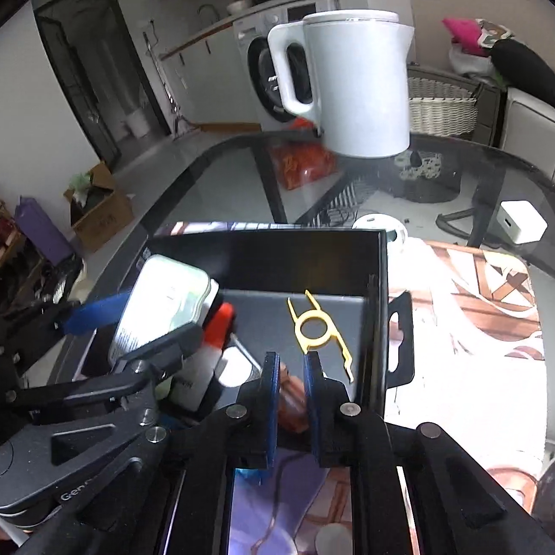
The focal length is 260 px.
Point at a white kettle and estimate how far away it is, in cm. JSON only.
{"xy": [358, 86], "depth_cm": 24.1}
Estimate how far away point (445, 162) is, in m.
0.29
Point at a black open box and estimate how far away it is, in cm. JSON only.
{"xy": [260, 261], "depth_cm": 17.6}
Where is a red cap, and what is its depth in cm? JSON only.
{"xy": [213, 342], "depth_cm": 18.2}
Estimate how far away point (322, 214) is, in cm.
26.7
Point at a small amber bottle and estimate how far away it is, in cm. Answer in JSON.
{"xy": [290, 401], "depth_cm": 14.6}
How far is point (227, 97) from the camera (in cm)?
137.4
